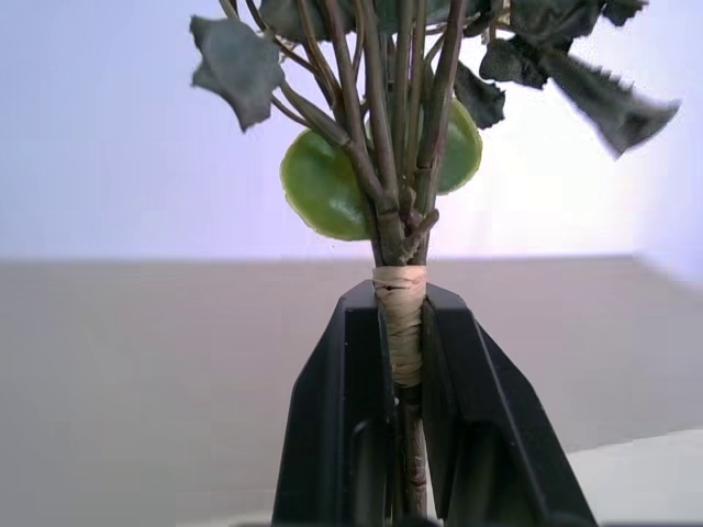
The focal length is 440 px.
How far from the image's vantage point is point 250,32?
82 millimetres

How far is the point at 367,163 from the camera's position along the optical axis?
0.287 ft

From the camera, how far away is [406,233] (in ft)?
0.291

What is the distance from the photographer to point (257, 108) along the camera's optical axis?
0.270 ft

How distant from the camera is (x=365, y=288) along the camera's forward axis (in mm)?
91

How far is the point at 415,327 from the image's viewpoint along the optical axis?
0.279 feet

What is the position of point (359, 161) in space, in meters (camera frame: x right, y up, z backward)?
(0.002, 0.021, -0.088)

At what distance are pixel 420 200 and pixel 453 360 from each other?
3.8 centimetres

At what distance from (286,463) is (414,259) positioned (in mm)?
46

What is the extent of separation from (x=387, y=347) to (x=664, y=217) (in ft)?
3.359

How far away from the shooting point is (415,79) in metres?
0.088

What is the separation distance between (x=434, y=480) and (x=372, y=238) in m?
0.048

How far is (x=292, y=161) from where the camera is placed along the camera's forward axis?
4.13 inches

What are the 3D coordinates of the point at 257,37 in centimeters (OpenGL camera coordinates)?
(-1.8, 4.3, -8.2)

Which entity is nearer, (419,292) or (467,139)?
(419,292)

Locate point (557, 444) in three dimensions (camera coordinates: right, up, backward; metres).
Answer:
(0.030, -0.026, -0.062)

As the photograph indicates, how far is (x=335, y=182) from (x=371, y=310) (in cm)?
3.3

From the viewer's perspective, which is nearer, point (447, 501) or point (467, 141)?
point (447, 501)

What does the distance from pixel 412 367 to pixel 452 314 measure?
0.045 feet

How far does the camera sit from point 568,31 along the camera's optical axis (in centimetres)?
10.0
